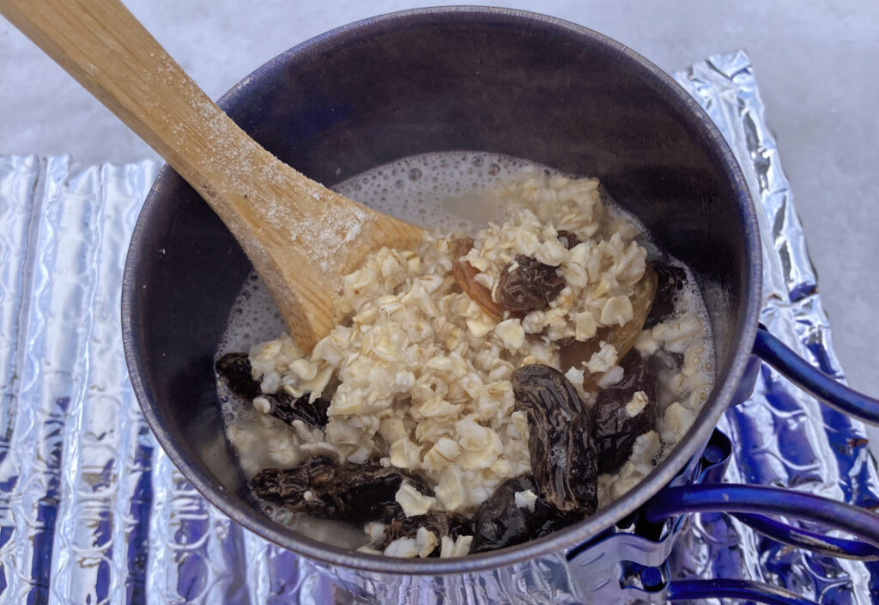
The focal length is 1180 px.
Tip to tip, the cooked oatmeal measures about 7.5 centimeters.
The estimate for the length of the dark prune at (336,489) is 2.7 centimeters.
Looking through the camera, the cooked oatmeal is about 18.8 centimeters away.
